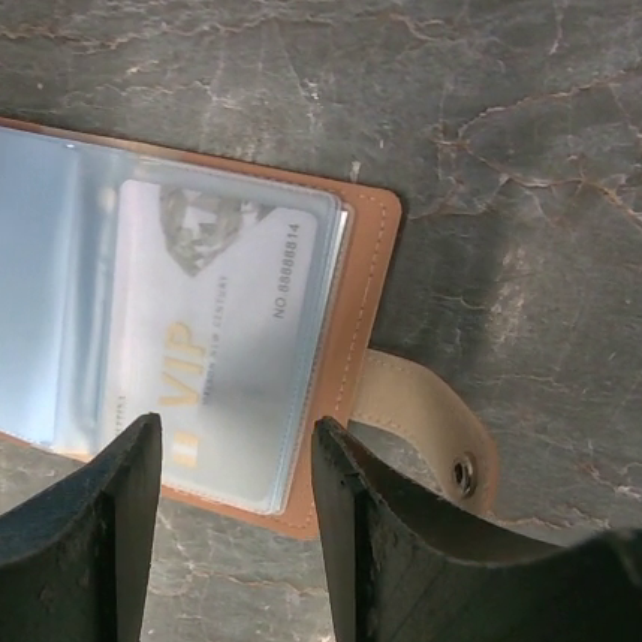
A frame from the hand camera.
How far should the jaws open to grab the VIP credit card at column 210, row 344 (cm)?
5.8 cm

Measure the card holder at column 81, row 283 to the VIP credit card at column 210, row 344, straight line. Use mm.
42 mm

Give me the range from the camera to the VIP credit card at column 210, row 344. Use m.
0.163 m

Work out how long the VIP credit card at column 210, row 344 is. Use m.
0.089 m

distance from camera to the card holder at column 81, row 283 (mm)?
168 mm

